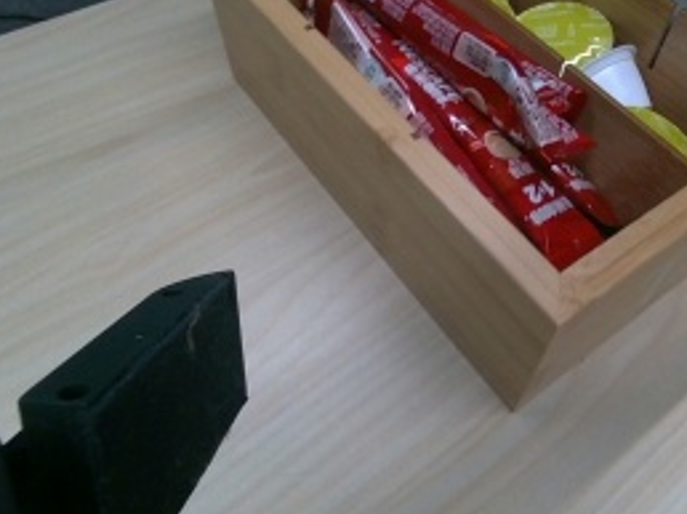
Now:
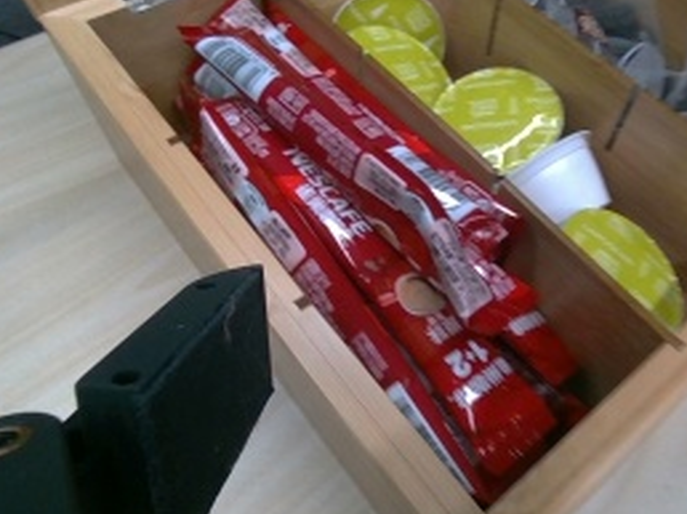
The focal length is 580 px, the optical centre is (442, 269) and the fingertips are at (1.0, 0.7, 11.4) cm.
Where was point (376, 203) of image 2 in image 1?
[470, 73]
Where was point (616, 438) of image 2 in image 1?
[660, 233]
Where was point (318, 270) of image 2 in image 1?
[424, 120]
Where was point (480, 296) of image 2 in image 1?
[554, 134]
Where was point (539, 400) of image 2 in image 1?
[593, 230]
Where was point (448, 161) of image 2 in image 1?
[522, 54]
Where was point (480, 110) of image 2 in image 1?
[543, 33]
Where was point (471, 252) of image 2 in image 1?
[545, 109]
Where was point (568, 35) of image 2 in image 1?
out of view
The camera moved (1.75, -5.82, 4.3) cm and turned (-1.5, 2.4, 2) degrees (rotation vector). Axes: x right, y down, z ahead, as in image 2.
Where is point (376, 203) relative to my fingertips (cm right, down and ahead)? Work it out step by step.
Match in image 1: (470, 73)
Lens distortion: small
Without the rotation = (470, 73) rotated by (1.5, -2.4, -2) degrees = (439, 56)
Parallax in y = 56 − 203 = -147 px
Pixels from centre = 56 − 269 = -213 px
Depth = (focal length × move down − pixels from centre × move ahead) ÷ parallax = (580 × (-5.82) − (-213) × 4.3) ÷ (-147) = (-3375.6 − (-915.9)) ÷ (-147) = -2459.7 ÷ (-147) = 16.7 cm
Right of the camera = (x − centre x) × depth ÷ focal length = (376 − 442) × 16.7 ÷ 580 = -1.9 cm
Down from the camera = (y − centre y) × depth ÷ focal length = (203 − 269) × 16.7 ÷ 580 = -1.9 cm
From the fingertips = (right, down, depth) − fingertips = (-1.9, -1.9, 16.7) − (1.0, 0.7, 11.4) = (-2.9, -2.6, 5.3) cm
Between the fingers? no
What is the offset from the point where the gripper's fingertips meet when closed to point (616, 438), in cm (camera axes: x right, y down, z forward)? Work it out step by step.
Match in image 1: (660, 233)
Lens distortion: small
Without the rotation = (660, 233) rotated by (1.5, -2.4, -2) degrees = (631, 211)
Parallax in y = 211 − 438 = -227 px
Pixels from centre = 211 − 269 = -58 px
Depth = (focal length × move down − pixels from centre × move ahead) ÷ parallax = (580 × (-5.82) − (-58) × 4.3) ÷ (-227) = (-3375.6 − (-249.4)) ÷ (-227) = -3126.2 ÷ (-227) = 13.8 cm
Right of the camera = (x − centre x) × depth ÷ focal length = (616 − 442) × 13.8 ÷ 580 = 4.1 cm
Down from the camera = (y − centre y) × depth ÷ focal length = (438 − 269) × 13.8 ÷ 580 = 4.0 cm
From the fingertips = (right, down, depth) − fingertips = (4.1, 4.0, 13.8) − (1.0, 0.7, 11.4) = (3.1, 3.3, 2.4) cm
Between the fingers? no
